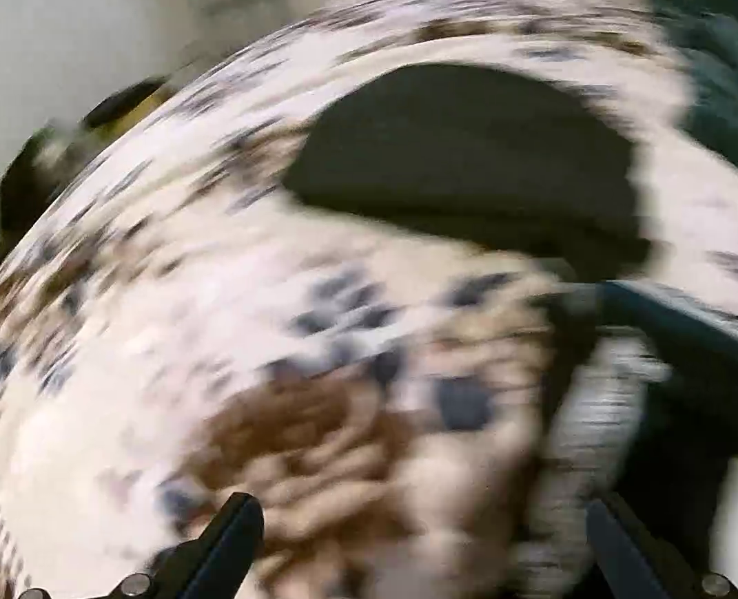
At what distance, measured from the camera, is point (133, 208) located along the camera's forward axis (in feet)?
1.51

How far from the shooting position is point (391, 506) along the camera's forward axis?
0.21 m

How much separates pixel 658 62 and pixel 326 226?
63.2 centimetres

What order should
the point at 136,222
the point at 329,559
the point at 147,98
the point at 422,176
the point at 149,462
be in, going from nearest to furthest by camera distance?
the point at 329,559
the point at 149,462
the point at 422,176
the point at 136,222
the point at 147,98

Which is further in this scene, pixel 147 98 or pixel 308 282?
pixel 147 98

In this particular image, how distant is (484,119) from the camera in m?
0.38

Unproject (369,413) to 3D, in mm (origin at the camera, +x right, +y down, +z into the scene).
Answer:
(-1, 68, 249)

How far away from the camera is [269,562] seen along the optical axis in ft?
0.65

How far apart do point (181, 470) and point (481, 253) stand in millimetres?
263

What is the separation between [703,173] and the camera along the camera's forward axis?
1.133ft

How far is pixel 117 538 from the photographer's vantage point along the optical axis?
220mm

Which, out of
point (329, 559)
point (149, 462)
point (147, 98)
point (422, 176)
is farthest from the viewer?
point (147, 98)

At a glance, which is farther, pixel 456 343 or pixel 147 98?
pixel 147 98

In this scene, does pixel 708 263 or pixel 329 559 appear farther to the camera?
pixel 708 263

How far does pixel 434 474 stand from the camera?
0.716 feet

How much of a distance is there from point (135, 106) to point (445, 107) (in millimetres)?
1354

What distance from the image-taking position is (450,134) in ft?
1.21

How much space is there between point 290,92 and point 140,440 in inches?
20.09

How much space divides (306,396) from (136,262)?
0.26 metres

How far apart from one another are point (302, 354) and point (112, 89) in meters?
1.87

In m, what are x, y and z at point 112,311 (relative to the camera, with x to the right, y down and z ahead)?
(-0.250, 0.002, 0.356)

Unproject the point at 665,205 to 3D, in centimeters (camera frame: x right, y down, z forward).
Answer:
(27.6, -10.2, 32.4)

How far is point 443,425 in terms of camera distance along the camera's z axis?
0.773 feet
